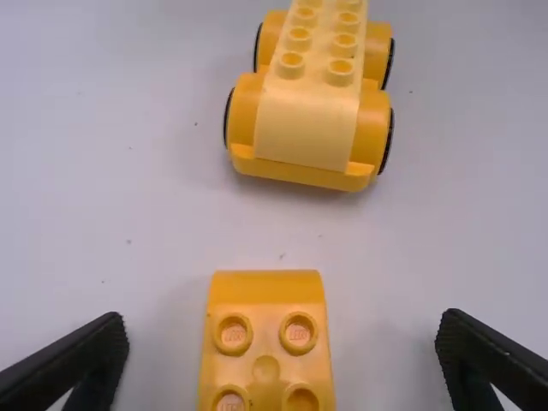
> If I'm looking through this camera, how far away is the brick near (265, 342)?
8.4 centimetres.
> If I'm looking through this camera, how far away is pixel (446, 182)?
14.0 centimetres.
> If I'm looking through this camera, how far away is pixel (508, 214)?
13.3 centimetres.
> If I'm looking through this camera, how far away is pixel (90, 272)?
11.3 centimetres.
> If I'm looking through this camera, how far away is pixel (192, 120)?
15.5 centimetres.
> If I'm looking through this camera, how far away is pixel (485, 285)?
11.6 centimetres.
